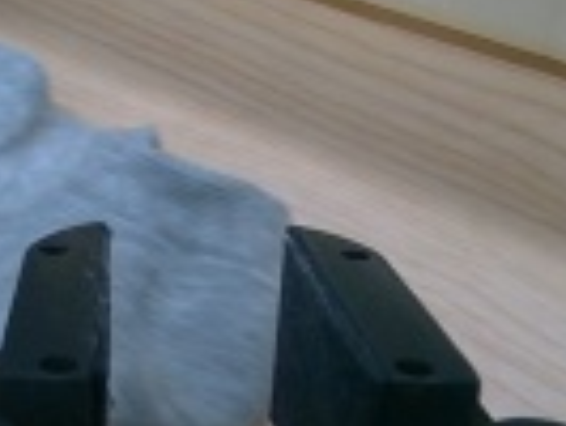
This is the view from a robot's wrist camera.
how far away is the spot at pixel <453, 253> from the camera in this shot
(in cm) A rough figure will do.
17 cm
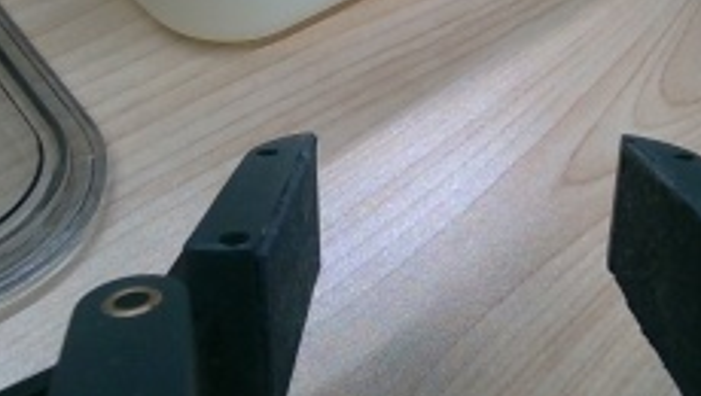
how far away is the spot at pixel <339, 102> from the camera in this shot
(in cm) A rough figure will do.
17 cm
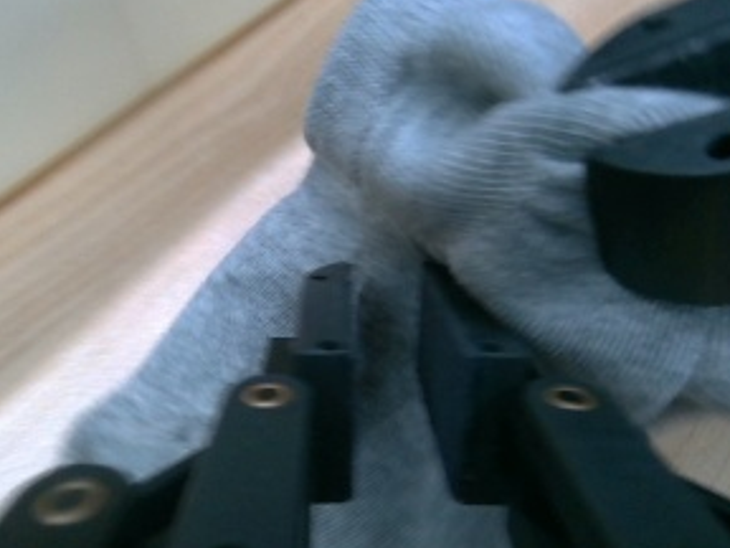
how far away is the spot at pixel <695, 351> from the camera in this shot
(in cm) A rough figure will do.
8 cm
